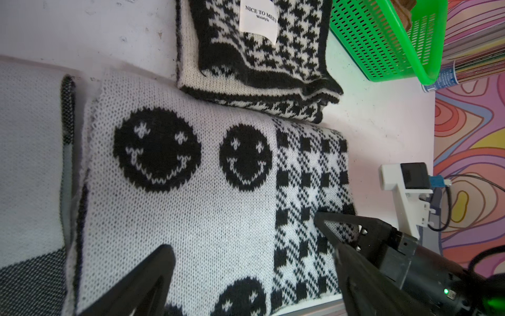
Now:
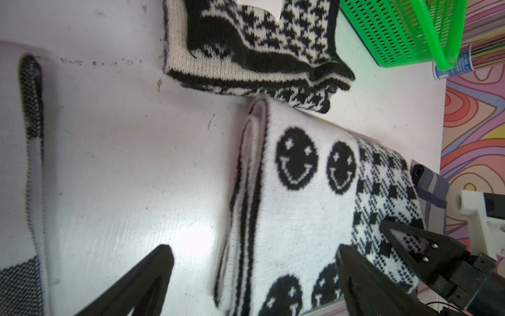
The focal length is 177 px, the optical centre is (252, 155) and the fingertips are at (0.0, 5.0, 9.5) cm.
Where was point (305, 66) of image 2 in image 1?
[298, 83]
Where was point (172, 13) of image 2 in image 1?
[185, 39]
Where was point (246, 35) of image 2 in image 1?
[247, 57]
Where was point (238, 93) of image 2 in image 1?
[241, 105]
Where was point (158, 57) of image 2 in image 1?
[171, 75]
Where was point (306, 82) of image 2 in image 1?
[300, 96]
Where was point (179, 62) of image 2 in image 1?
[191, 80]
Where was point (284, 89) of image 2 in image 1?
[280, 103]
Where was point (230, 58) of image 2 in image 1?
[233, 76]
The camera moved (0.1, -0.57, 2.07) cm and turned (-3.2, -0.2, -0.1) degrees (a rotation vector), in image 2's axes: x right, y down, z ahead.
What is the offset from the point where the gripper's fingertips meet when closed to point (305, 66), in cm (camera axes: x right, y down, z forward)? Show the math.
Match in image 1: (298, 83)
Lens distortion: small
With the camera's turn undone = (298, 83) rotated by (3.2, 0.2, 0.1) degrees = (300, 71)
Disparity in x = 300 - 305 = -5 px, too small to triangulate
Estimated depth ~ 17.9 cm
Right of the camera ~ 5.4 cm
Down from the camera ~ -8.4 cm
From the fingertips = (right, down, depth) - fingertips = (5.4, -8.4, 17.9) - (0.0, 5.0, 9.5) = (5.4, -13.4, 8.4) cm
Between the fingers? no
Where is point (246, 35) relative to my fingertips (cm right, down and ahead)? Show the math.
Match in image 1: (247, 57)
Lens distortion: small
With the camera's turn undone = (247, 57) rotated by (3.2, 0.2, 0.1) degrees = (248, 44)
Disparity in y = 44 - 35 = 9 px, too small to triangulate
Estimated depth ~ 15.4 cm
Right of the camera ~ -0.6 cm
Down from the camera ~ -9.8 cm
From the fingertips = (right, down, depth) - fingertips = (-0.6, -9.8, 15.4) - (0.0, 5.0, 9.5) = (-0.6, -14.8, 5.9) cm
Between the fingers? no
